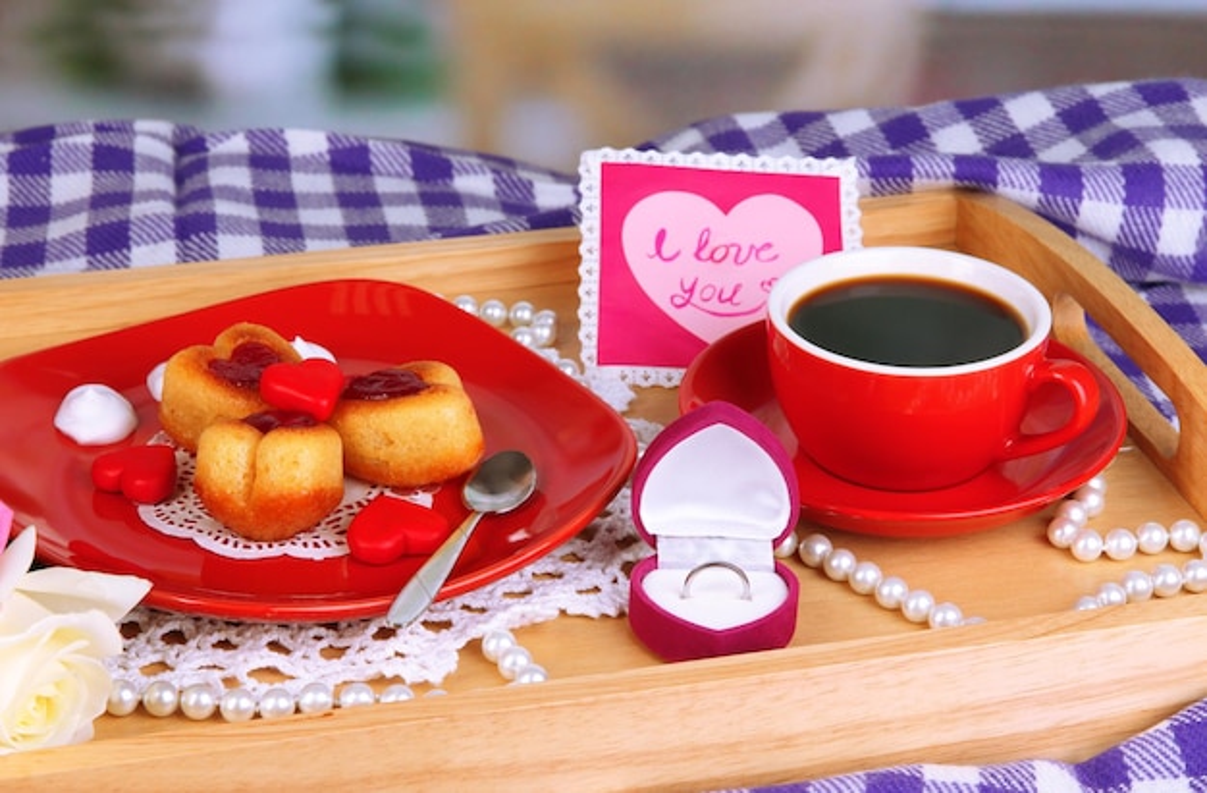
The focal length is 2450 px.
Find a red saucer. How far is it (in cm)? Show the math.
Position in the image: (911, 508)
Opposite edges: (679, 408), (1092, 477)
Size in the image = sqrt((1092 - 679)^2 + (477 - 408)^2) = 419 px
True size: about 14.6 cm
Distance = focal length * true size / size in the image = 2450 * 14.6 / 419 = 85.4 cm
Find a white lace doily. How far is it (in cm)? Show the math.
Position in the image: (378, 643)
Opposite edges: (116, 678), (644, 546)
Size in the image = sqrt((644 - 116)^2 + (678 - 546)^2) = 544 px
True size: about 17.6 cm
Distance = focal length * true size / size in the image = 2450 * 17.6 / 544 = 79.3 cm
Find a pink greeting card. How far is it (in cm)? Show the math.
Position in the image: (697, 247)
Opposite edges: (579, 309), (853, 164)
Size in the image = sqrt((853 - 579)^2 + (309 - 164)^2) = 310 px
True size: about 12.2 cm
Distance = focal length * true size / size in the image = 2450 * 12.2 / 310 = 96.4 cm
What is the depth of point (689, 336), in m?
0.96
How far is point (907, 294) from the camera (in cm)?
88.4
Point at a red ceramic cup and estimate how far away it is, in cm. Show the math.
Position in the image: (914, 394)
Opposite edges: (768, 355), (1096, 402)
Size in the image = sqrt((1096 - 768)^2 + (402 - 355)^2) = 331 px
True size: about 11.3 cm
Distance = focal length * true size / size in the image = 2450 * 11.3 / 331 = 83.6 cm
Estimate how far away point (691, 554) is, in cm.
79.6
